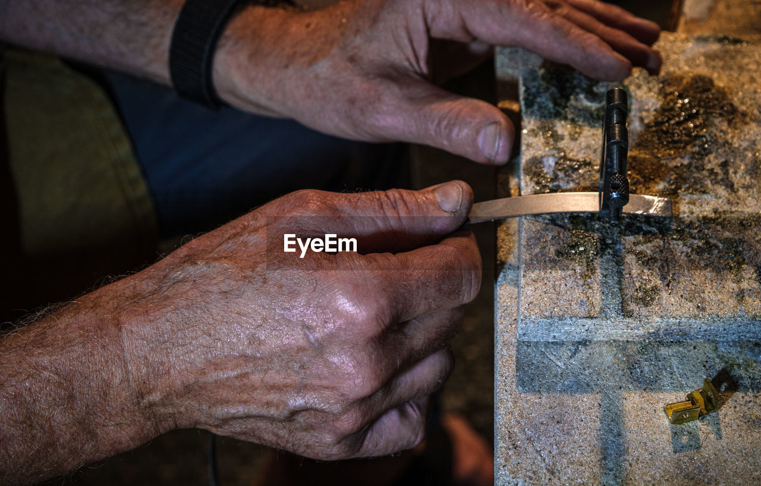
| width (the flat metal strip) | 0.7 centimetres |
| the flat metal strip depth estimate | 22.2 centimetres |
